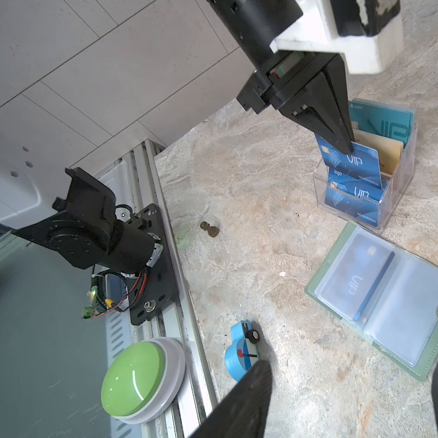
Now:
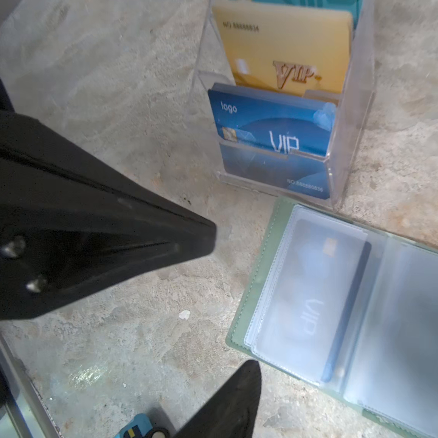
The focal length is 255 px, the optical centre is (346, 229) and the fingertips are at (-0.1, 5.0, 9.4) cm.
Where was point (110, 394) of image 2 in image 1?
[231, 308]
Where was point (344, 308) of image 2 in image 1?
[373, 284]
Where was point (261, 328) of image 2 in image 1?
[325, 286]
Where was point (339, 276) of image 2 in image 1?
[374, 266]
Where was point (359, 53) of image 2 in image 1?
[404, 158]
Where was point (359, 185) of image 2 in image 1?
[395, 223]
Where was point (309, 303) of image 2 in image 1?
[354, 277]
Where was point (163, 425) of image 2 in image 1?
[257, 330]
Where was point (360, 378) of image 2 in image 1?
[374, 325]
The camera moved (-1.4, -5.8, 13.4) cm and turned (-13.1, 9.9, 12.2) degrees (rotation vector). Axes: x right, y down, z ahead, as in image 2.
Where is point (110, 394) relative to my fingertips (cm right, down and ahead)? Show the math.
In image 1: (231, 308)
Lens distortion: small
Corrected for the turn = (231, 308) rotated by (13.1, -9.9, -12.2) degrees = (196, 280)
Shift in y = 280 − 394 = -114 px
Pixels from centre = 280 − 229 = 51 px
Depth = (focal length × move down − pixels from centre × move ahead) / shift = (255 × (-5.8) − 51 × 13.4) / (-114) = (-1479 − 683.4) / (-114) = -2162.4 / (-114) = 19.0 cm
Right of the camera ≈ -17.6 cm
Down from the camera ≈ 11.5 cm
Offset = (right, down, depth) − fingertips = (-17.6, 11.5, 19.0) − (-0.1, 5.0, 9.4) = (-17.5, 6.5, 9.6) cm
Between the fingers? no
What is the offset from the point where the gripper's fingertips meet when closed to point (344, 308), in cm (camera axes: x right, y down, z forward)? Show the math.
In image 1: (373, 284)
Lens distortion: small
Corrected for the turn = (373, 284) rotated by (13.1, -9.9, -12.2) degrees = (333, 223)
Shift in y = 223 − 308 = -85 px
Pixels from centre = 223 − 229 = -6 px
Depth = (focal length × move down − pixels from centre × move ahead) / shift = (255 × (-5.8) − (-6) × 13.4) / (-85) = (-1479 − (-80.4)) / (-85) = -1398.6 / (-85) = 16.5 cm
Right of the camera ≈ -0.1 cm
Down from the camera ≈ 4.8 cm
Offset = (right, down, depth) − fingertips = (-0.1, 4.8, 16.5) − (-0.1, 5.0, 9.4) = (0.0, -0.2, 7.1) cm
Between the fingers? no
